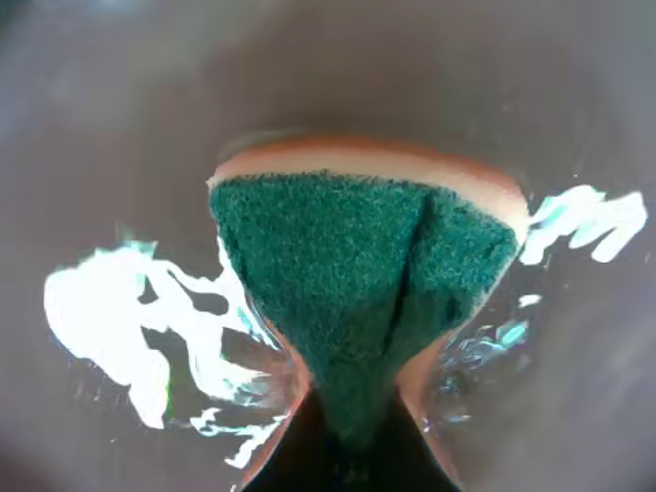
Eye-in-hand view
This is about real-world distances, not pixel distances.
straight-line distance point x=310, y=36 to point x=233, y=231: 3.9 cm
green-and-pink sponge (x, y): x=364, y=280
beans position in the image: Not in this picture
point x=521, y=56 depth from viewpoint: 8.2 cm
